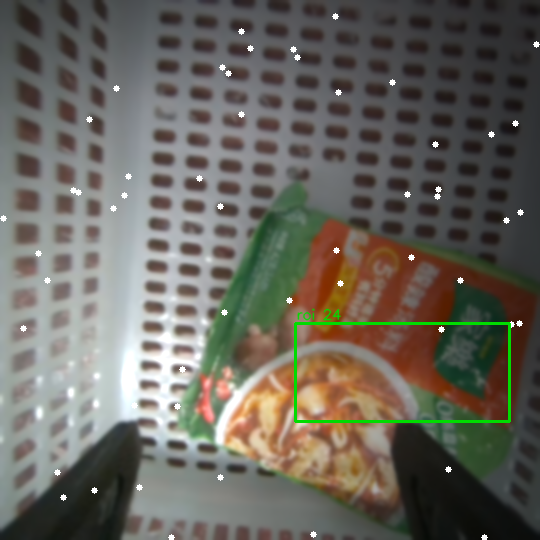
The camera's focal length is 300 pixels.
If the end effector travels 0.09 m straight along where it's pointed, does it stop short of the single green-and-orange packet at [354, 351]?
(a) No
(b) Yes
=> a
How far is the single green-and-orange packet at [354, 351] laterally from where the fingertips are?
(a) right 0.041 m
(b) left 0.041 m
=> a
